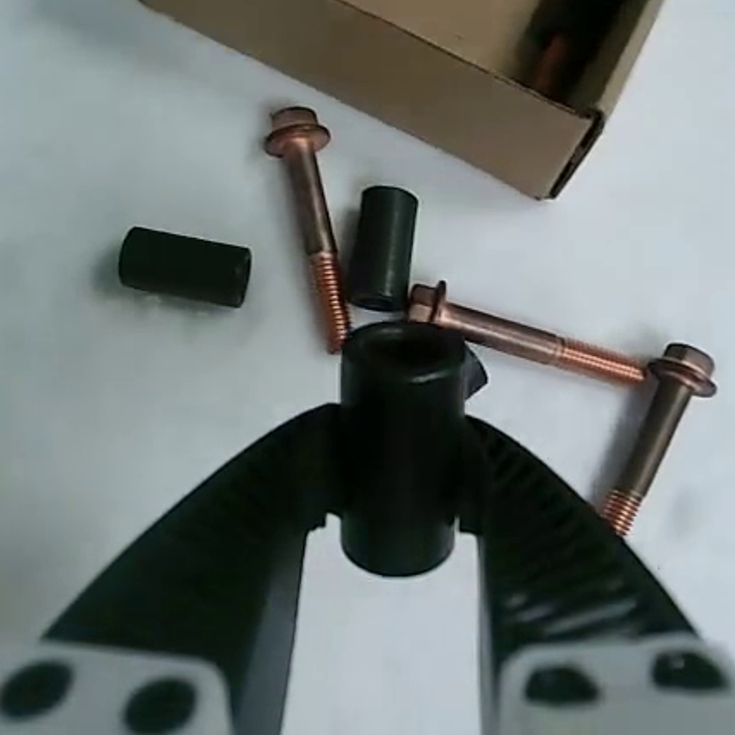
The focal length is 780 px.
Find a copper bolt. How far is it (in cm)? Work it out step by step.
Location: (510, 338)
Endpoints: (412, 294), (643, 380)
Span in pixels = sqrt((643 - 412)^2 + (380 - 294)^2) = 246 px
True span ≈ 7.1 cm
Distance = focal length * true span / span in pixels = 780 * 7.1 / 246 = 22.5 cm
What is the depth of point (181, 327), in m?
0.23
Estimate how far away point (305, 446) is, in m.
0.12
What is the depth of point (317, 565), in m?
0.21
